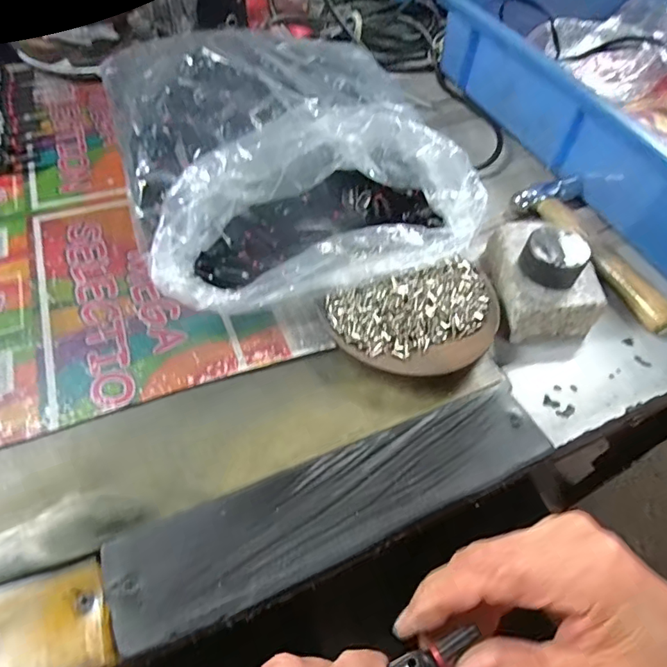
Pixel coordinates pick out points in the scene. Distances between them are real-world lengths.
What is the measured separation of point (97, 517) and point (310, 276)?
0.570ft

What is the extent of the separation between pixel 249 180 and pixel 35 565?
9.62 inches

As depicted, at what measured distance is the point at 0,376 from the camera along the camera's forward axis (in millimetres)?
275

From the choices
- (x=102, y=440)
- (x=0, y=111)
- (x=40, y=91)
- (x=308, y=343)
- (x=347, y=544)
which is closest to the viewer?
(x=347, y=544)

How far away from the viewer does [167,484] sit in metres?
0.245

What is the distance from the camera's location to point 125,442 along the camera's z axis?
255 mm

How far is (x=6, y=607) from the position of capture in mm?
205

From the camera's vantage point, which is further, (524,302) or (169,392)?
(524,302)

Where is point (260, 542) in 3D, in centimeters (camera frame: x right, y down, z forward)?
(-3.4, 9.7, 22.5)

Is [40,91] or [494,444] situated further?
[40,91]

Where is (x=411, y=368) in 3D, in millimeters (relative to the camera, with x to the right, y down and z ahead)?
(45, 20, 283)

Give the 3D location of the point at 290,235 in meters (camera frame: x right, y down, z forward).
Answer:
(-0.031, -0.071, 0.350)

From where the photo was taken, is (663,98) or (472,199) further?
(663,98)

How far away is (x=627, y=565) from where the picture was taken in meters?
0.167

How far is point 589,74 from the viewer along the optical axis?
1.692 feet

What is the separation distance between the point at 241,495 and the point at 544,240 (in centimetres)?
23.4

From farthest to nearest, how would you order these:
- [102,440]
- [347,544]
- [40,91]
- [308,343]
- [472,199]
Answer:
[40,91] > [472,199] > [308,343] > [102,440] > [347,544]

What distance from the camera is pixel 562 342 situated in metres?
0.324

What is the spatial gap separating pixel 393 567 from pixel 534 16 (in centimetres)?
58.1

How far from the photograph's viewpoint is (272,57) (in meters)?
0.396

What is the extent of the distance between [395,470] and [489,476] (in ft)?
0.163

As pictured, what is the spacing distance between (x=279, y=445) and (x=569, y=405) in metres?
0.175

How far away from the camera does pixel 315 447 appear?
264 mm
